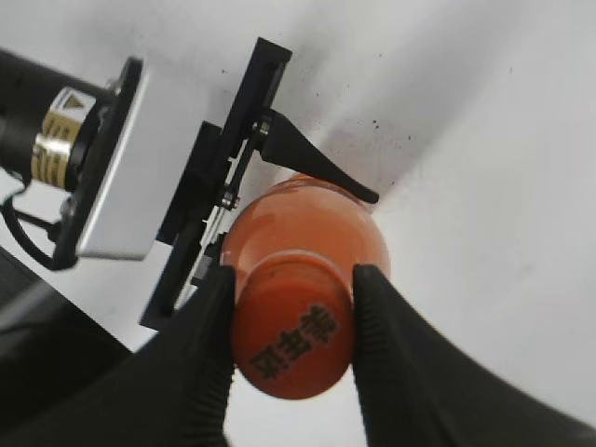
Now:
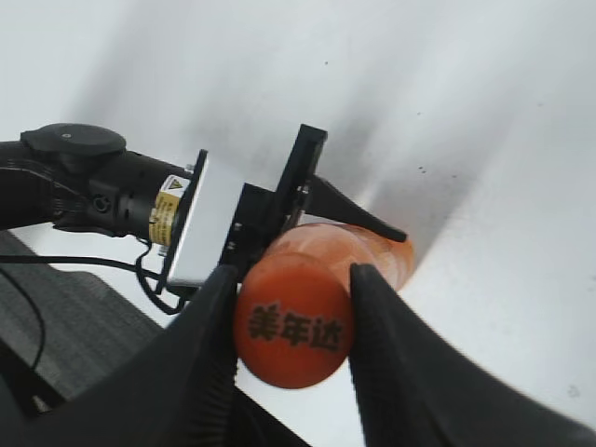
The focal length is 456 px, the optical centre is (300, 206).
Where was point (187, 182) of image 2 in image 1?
[92, 99]
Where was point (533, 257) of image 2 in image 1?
[471, 235]
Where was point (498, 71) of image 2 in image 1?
[479, 25]
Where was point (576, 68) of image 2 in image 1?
[558, 40]
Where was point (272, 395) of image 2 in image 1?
hidden
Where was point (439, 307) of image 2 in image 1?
hidden
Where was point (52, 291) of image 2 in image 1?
out of view
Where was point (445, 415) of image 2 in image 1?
on the gripper
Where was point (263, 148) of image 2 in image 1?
[186, 61]
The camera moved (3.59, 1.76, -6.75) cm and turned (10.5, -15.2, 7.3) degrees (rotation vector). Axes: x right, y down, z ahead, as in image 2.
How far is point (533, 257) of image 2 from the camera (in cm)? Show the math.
Same point in image 1: (471, 235)
Lens distortion: small
Without the rotation = (471, 235) rotated by (-10.5, 15.2, -7.3) degrees = (645, 297)
Disparity in x = 645 - 533 = 112 px
Pixels from centre = 645 - 300 = 345 px
Depth = (focal length × move right - pixels from centre × move ahead) / disparity = (456 × 3.59 - 345 × (-6.75)) / 112 = (1637.04 - (-2328.75)) / 112 = 3965.79 / 112 = 35.4 cm
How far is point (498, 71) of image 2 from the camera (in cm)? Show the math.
Same point in image 1: (479, 25)
Lens distortion: small
Without the rotation = (479, 25) rotated by (-10.5, 15.2, -7.3) degrees = (598, 67)
Disparity in x = 598 - 498 = 100 px
Pixels from centre = 598 - 300 = 298 px
Depth = (focal length × move right - pixels from centre × move ahead) / disparity = (456 × 3.59 - 298 × (-6.75)) / 100 = (1637.04 - (-2011.5)) / 100 = 3648.54 / 100 = 36.5 cm
